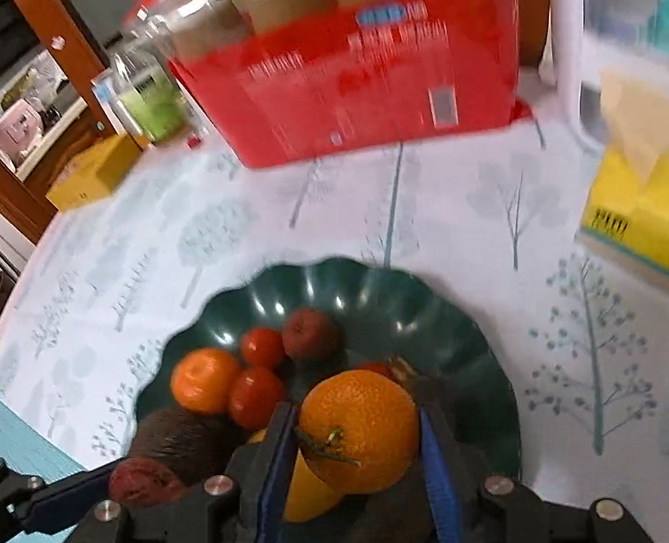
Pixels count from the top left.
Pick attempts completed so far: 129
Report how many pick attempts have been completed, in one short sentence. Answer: 129 pick attempts have been completed.
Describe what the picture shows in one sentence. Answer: A black gripper holds an orange fruit above a green scalloped dish of produce, on a table with a tree-patterned cloth and a red package behind.
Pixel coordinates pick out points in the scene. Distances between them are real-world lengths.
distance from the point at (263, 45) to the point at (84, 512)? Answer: 30.3 centimetres.
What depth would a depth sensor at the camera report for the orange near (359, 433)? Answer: 10.3 centimetres.
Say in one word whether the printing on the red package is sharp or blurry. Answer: Blurry
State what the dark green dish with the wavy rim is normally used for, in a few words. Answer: Holding or serving food
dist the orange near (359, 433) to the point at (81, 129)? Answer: 168.3 centimetres.
